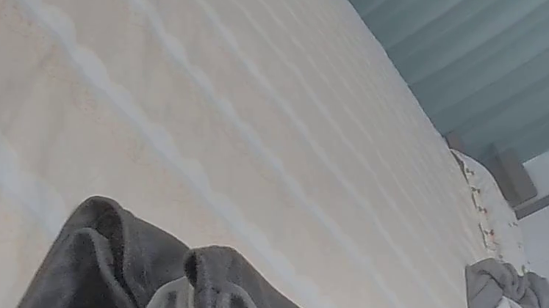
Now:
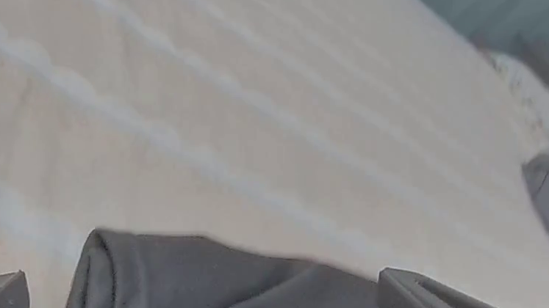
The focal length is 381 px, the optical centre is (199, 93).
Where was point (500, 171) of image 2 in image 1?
[446, 266]
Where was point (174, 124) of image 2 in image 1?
[172, 131]
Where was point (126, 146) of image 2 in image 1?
[125, 138]
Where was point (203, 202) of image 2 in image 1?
[183, 213]
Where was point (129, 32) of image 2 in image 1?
[151, 34]
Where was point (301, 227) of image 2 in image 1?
[264, 262]
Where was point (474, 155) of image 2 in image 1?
[426, 243]
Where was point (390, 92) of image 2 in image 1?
[365, 163]
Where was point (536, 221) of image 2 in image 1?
out of view
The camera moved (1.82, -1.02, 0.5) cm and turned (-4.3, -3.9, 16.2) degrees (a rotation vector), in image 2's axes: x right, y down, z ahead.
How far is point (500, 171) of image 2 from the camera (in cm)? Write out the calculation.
Match in image 1: (446, 266)
Lens distortion: too large to triangulate
Depth by eye ≈ 50.2 cm
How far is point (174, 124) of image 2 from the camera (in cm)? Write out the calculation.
Match in image 1: (172, 131)
Lens distortion: small
Corrected for the turn = (172, 131) rotated by (4.3, 3.9, -16.2) degrees = (205, 105)
Parallax in x = 205 - 174 = 31 px
Pixels from centre = 205 - 199 = 6 px
Depth = (focal length * move right - pixels from centre * move ahead) / parallax = (381 * 1.82 - 6 * 0.5) / 31 = (693.42 - 3) / 31 = 690.42 / 31 = 22.3 cm
